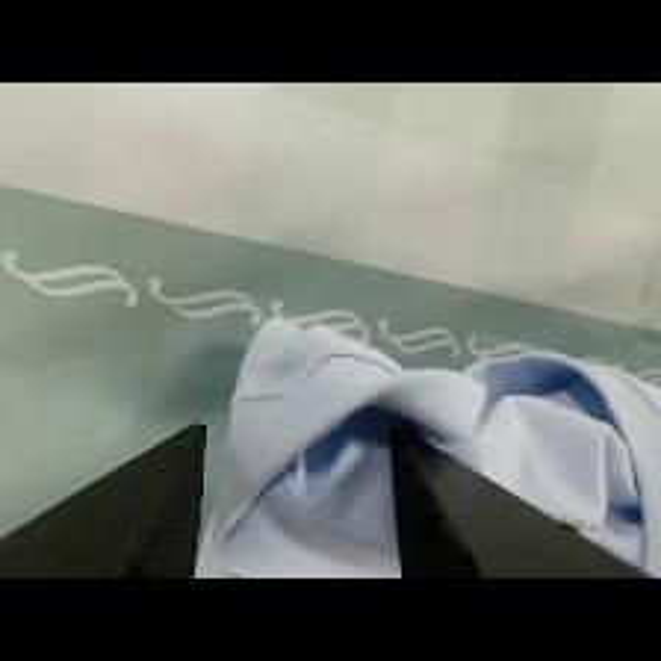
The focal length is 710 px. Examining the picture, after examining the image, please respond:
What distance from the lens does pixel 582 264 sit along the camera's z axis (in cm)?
23.7

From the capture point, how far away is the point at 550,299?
234mm

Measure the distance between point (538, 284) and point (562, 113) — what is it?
5.4 cm

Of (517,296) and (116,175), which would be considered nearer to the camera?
(116,175)

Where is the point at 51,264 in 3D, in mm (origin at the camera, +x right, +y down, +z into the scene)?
(-61, -18, 168)

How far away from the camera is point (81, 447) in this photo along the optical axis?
181 mm

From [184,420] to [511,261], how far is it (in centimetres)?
11.3

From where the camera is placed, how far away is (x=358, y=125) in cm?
19.2

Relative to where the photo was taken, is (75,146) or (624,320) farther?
(624,320)

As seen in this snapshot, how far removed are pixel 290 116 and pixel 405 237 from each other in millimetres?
49

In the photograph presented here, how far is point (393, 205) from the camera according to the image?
202 mm

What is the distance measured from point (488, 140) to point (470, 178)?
0.49 inches

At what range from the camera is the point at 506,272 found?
0.224 m

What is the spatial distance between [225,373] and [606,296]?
13.8cm

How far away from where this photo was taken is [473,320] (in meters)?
0.222

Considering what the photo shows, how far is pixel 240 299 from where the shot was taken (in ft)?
0.621

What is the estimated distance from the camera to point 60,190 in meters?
0.165

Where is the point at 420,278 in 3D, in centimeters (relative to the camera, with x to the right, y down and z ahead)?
(3.3, -1.9, 21.1)

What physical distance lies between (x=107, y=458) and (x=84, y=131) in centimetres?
8.2

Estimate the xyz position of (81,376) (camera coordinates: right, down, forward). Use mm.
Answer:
(-57, 9, 177)

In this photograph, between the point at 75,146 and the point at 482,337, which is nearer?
the point at 75,146
